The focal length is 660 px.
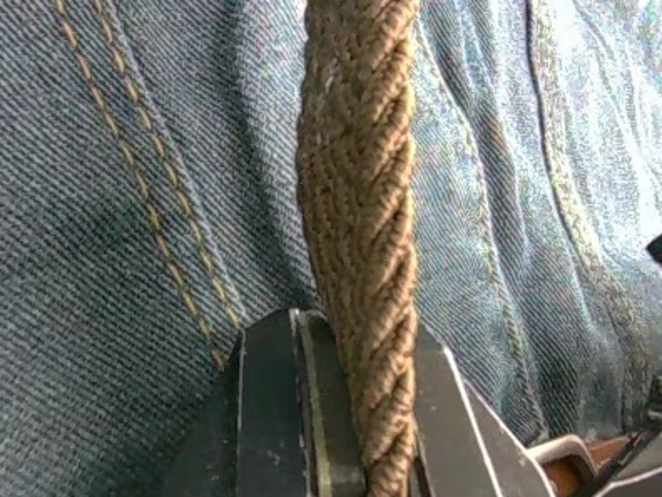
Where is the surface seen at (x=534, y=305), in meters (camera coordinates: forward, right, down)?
(0.162, 0.049, 0.014)

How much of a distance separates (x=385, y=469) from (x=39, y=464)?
44 mm

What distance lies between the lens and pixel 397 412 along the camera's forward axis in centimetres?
6.1

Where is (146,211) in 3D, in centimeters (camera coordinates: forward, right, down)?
(9.4, -2.6, -0.5)

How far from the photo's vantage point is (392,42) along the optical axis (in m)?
0.063

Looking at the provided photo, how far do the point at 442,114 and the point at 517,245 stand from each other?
0.038 meters

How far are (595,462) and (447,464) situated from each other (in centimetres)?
6.7

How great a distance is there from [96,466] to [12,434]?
1.1cm

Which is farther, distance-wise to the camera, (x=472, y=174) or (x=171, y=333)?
(x=472, y=174)

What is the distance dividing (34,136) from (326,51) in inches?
1.70

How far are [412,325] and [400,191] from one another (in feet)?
0.042

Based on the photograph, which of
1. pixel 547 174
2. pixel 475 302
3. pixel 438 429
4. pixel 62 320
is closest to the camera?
pixel 438 429

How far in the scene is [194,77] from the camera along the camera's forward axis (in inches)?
4.12

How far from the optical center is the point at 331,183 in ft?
0.224

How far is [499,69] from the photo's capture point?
0.194 metres

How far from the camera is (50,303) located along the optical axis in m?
0.083

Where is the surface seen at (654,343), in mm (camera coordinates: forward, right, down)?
(200, 98, 29)

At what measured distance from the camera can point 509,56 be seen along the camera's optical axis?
20.3 centimetres

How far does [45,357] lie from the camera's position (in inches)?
3.17

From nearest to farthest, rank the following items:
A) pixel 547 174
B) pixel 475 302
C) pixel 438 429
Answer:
pixel 438 429
pixel 475 302
pixel 547 174

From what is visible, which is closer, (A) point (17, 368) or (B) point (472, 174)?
(A) point (17, 368)

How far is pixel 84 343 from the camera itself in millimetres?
85
